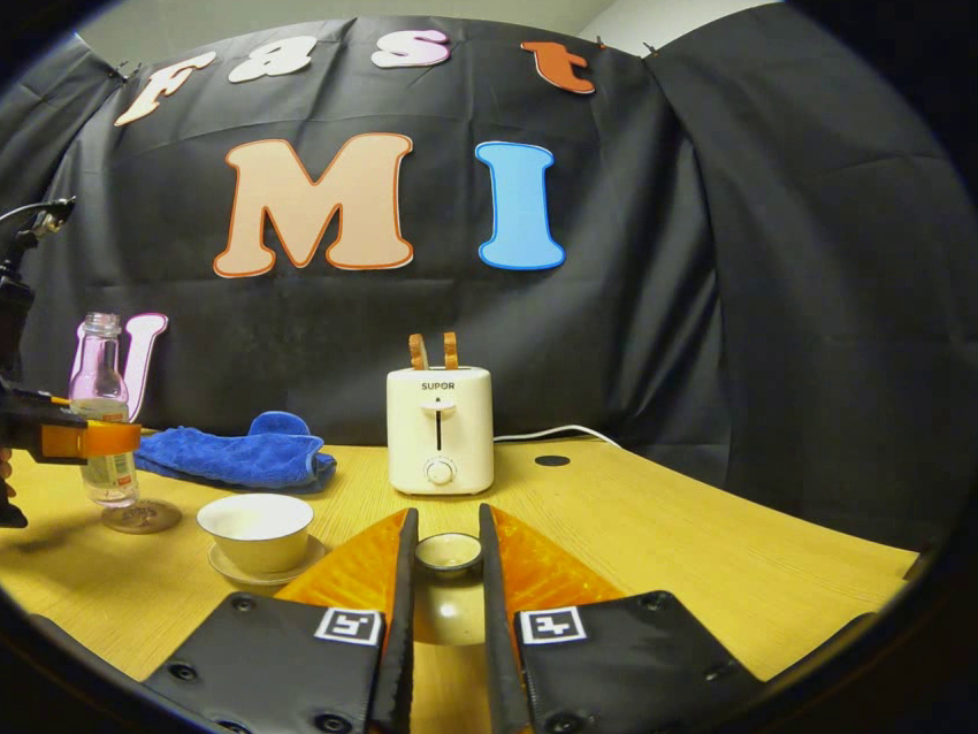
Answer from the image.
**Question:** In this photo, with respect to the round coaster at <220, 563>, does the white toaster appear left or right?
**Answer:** right

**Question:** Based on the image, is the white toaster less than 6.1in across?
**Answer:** yes

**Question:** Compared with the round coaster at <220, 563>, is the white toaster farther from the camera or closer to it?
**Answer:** farther

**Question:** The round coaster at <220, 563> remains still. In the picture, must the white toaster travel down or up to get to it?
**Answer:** down

